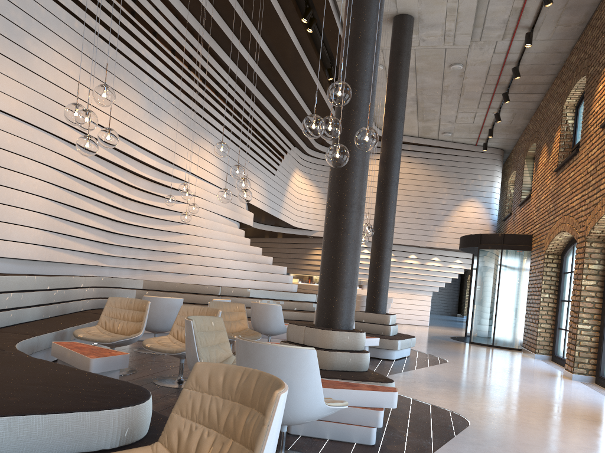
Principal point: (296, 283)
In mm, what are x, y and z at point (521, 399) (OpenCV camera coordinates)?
(2621, 1360, 6052)

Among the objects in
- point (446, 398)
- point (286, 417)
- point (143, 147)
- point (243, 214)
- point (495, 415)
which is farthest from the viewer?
point (243, 214)

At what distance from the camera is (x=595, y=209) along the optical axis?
306 inches

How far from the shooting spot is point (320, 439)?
12.4 ft

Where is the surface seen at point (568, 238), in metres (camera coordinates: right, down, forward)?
(5.26, -0.87, 10.08)

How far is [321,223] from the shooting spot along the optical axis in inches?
675

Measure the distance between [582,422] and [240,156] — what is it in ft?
28.2

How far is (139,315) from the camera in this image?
568 centimetres

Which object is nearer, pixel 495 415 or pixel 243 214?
pixel 495 415

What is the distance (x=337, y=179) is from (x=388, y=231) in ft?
14.5

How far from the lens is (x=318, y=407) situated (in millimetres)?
2946

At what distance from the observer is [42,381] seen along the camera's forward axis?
2.35 m

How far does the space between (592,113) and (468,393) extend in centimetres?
541

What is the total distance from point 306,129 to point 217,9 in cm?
645

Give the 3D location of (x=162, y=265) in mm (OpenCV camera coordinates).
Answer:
(-2380, -314, 9272)

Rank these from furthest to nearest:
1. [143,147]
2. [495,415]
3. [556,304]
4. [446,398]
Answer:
[556,304] → [143,147] → [446,398] → [495,415]

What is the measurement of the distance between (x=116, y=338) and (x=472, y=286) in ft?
40.3

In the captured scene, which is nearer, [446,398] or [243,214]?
[446,398]

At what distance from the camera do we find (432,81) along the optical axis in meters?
12.2

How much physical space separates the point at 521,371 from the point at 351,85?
588 centimetres

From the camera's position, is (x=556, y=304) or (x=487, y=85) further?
(x=487, y=85)

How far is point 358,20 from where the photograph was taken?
4.89 m

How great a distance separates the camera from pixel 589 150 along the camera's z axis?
8.33 metres
